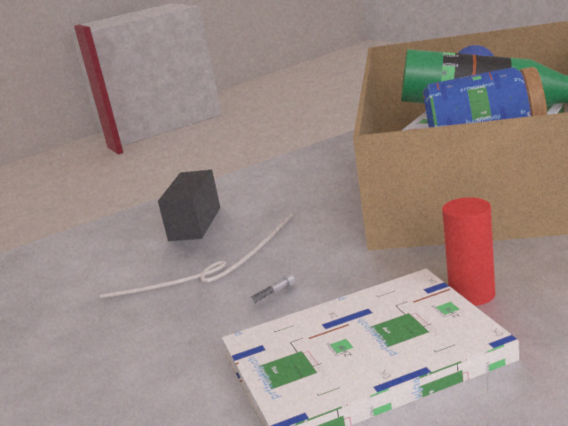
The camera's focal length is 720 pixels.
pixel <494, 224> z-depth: 27.2 in
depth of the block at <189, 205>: 31.4 in
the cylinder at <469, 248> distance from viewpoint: 22.8 in
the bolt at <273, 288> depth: 26.2 in
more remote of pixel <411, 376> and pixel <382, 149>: pixel <382, 149>
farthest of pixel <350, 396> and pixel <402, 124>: pixel <402, 124>
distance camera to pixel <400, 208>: 27.5 in
